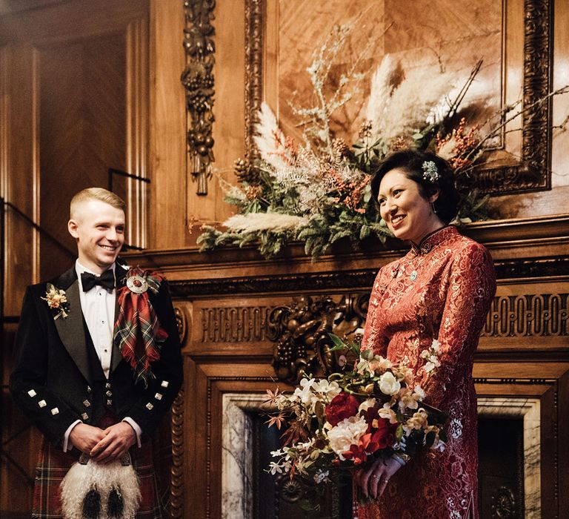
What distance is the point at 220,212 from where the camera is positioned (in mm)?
4219

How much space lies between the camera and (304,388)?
7.66 ft

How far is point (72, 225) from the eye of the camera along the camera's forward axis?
314 centimetres

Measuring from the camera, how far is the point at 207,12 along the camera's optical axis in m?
4.33

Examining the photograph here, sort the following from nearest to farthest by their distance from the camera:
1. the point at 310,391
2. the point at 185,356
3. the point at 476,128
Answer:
the point at 310,391
the point at 476,128
the point at 185,356

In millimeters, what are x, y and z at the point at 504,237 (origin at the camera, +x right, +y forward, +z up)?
(880, 3244, 88)

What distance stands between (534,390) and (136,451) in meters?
1.56

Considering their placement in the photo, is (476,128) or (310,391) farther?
(476,128)

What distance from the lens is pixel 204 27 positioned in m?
4.33

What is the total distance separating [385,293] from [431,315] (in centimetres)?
22

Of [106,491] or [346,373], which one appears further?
[106,491]

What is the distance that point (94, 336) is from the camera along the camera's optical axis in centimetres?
303

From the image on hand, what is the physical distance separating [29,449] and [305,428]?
3161 millimetres

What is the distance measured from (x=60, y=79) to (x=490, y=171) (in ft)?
9.62

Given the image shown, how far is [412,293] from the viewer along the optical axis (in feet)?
7.95

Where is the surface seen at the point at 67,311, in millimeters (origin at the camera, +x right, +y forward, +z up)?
(-811, 3031, -195)

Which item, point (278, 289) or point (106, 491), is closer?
point (106, 491)

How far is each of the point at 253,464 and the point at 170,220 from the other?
135 cm

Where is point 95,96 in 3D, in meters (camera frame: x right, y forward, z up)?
(-1.18, 5.04, 1.01)

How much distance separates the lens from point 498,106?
137 inches

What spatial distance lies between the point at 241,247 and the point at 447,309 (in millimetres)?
1767

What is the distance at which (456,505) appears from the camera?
227 cm

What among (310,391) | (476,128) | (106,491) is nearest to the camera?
(310,391)
